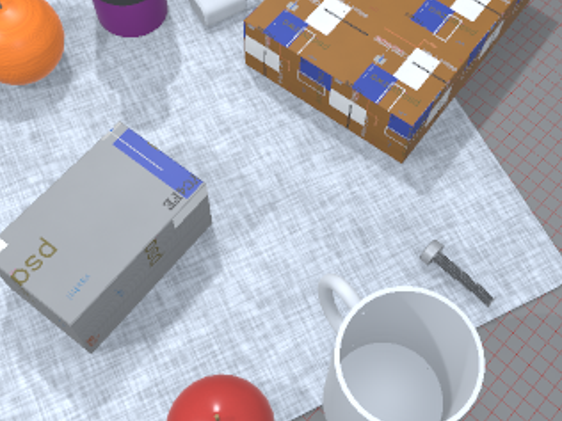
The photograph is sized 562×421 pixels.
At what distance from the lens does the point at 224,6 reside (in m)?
0.67

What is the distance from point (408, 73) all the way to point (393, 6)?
0.07 m

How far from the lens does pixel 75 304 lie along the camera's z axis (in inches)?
19.79

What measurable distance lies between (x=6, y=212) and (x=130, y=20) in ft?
0.60

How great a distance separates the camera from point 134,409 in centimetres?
53.9

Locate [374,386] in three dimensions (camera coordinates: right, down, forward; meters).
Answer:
(0.064, 0.121, 0.543)

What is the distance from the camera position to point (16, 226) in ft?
1.72

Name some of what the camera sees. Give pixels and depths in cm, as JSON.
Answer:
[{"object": "box", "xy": [102, 235], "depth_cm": 52.4}, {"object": "mug", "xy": [397, 370], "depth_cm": 54.8}]

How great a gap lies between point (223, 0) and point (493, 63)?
0.23 meters

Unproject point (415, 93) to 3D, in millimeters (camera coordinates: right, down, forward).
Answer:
(100, -87, 586)

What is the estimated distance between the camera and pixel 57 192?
53.7cm

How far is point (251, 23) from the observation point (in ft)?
2.00

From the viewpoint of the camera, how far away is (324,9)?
0.62 metres

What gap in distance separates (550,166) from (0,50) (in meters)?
0.43

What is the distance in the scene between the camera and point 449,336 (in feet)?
1.60
